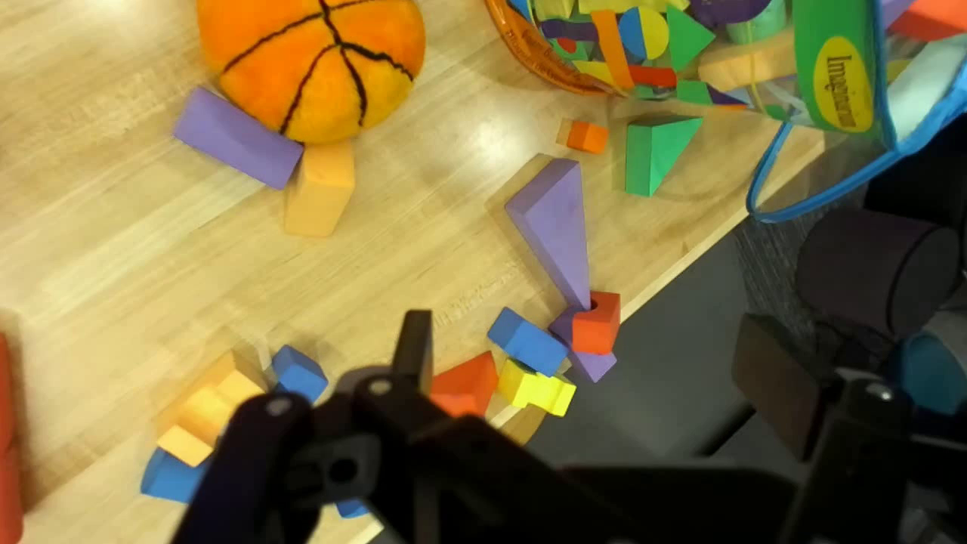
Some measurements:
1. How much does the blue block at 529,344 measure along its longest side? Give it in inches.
3.1 inches
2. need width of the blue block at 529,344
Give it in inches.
1.5 inches
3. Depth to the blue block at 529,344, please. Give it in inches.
21.3 inches
